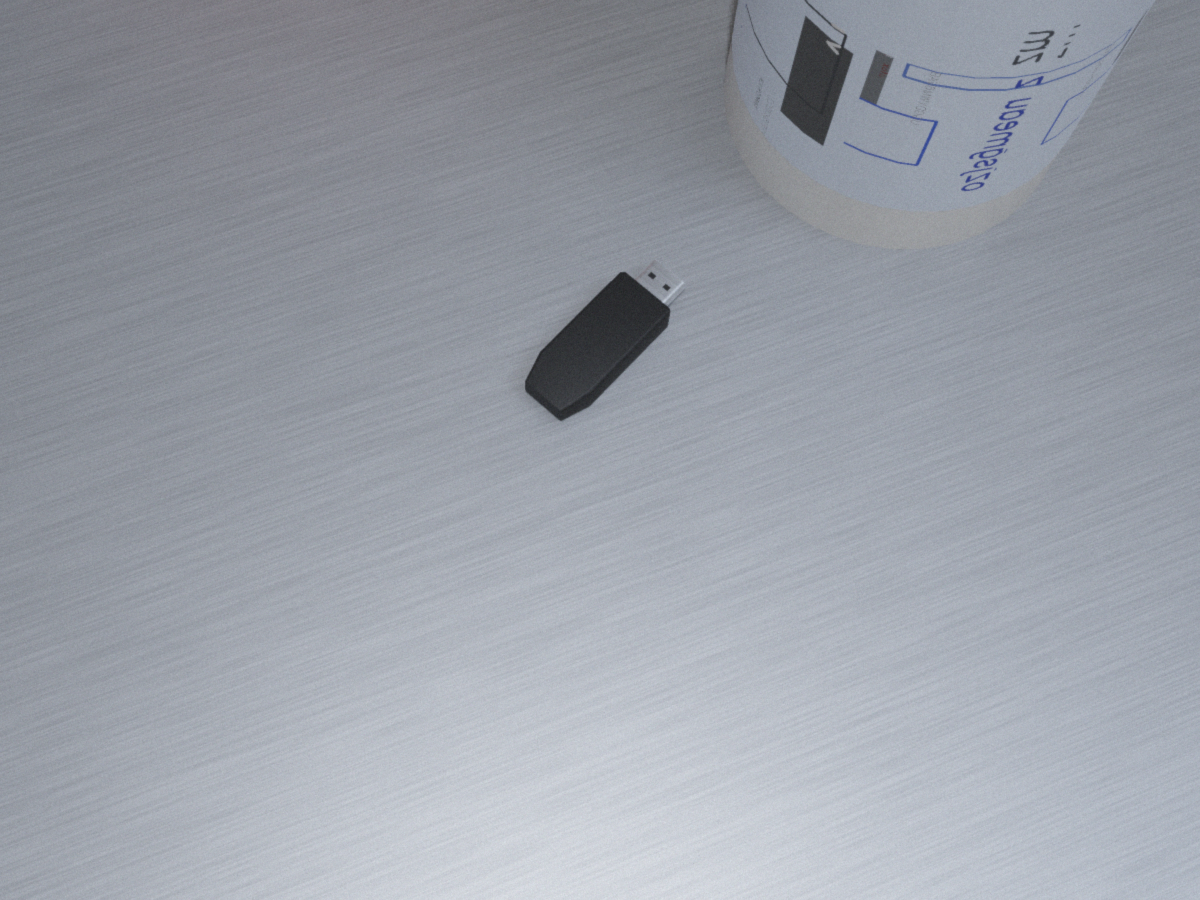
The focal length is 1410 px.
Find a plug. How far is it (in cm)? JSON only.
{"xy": [603, 340], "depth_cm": 25.9}
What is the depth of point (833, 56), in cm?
23.0
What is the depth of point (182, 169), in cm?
27.6
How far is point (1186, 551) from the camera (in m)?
0.256
